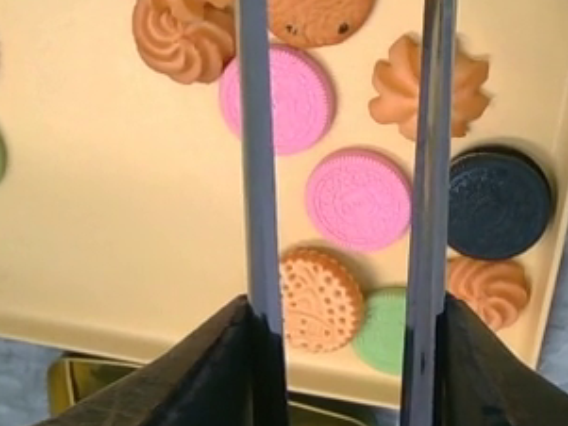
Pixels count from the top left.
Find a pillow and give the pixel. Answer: I can't see the pillow here.
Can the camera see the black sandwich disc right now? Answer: Yes
